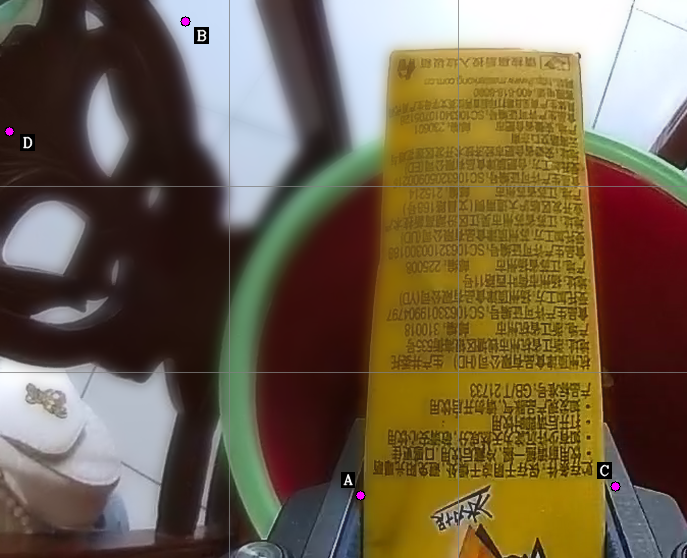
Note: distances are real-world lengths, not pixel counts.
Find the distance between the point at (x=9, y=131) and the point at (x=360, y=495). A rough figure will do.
~19 cm
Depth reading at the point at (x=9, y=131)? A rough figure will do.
~21 cm
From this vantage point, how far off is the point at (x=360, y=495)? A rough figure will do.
~10 cm
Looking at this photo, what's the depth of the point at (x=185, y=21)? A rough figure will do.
~118 cm
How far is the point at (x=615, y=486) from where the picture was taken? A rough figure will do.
~9 cm
